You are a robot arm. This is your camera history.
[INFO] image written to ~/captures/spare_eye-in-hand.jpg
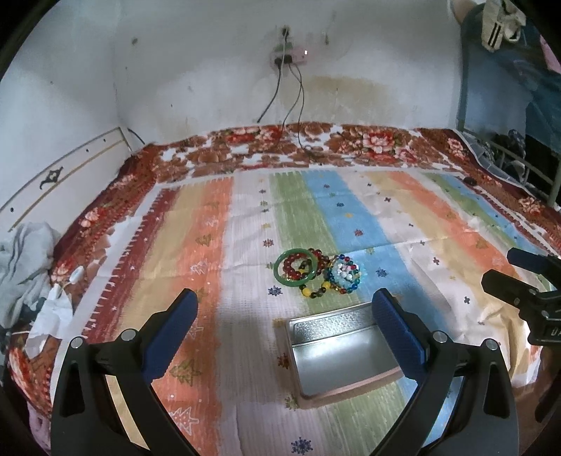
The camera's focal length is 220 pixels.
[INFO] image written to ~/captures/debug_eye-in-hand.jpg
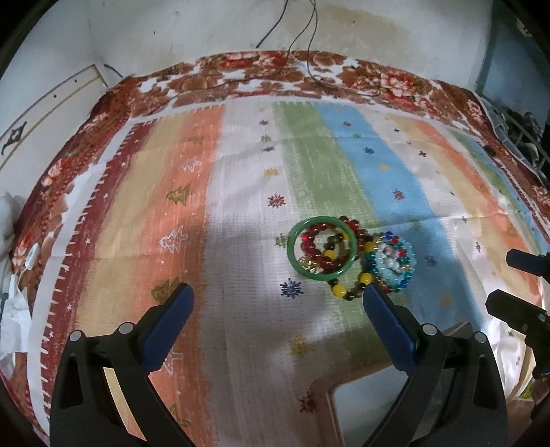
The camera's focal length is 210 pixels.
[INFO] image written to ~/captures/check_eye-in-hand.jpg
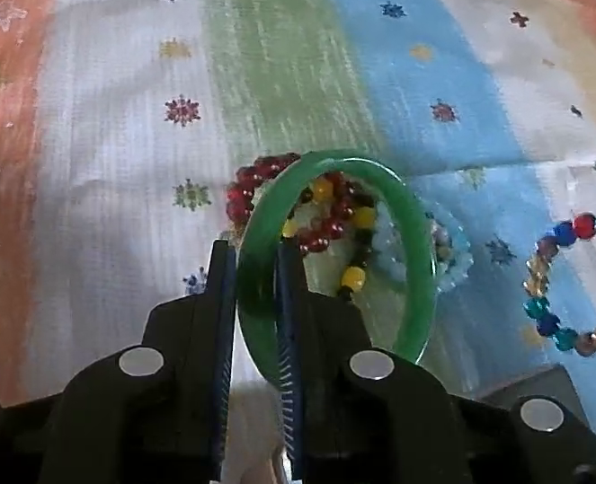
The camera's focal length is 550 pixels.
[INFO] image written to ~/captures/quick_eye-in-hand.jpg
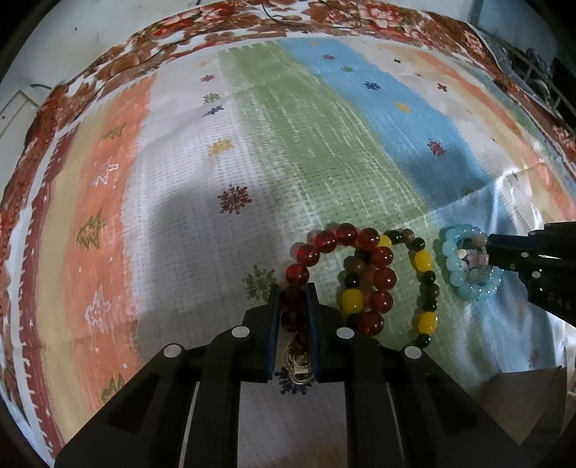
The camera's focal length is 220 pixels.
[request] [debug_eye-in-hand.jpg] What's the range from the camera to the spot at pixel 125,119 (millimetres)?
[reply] It's roughly 452 mm from the lens.
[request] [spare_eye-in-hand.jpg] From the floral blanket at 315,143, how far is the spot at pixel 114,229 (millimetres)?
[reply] Just about 867 mm.
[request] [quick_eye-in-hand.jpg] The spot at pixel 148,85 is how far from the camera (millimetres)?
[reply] Depth: 242 mm.
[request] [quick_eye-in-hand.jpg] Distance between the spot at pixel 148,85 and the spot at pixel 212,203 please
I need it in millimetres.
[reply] Close to 307 mm.
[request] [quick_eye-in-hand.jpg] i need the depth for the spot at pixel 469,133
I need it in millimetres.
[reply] 185 mm.
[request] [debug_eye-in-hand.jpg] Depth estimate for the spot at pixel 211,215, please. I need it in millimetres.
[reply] Looks like 257 mm.
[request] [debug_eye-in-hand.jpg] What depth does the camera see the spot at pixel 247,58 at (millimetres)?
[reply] The camera is 663 mm from the spot at pixel 247,58.
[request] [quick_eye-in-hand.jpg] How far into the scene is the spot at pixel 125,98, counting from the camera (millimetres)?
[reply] Approximately 233 mm.
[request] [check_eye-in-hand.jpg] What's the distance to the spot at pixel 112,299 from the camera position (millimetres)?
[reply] The depth is 267 mm.
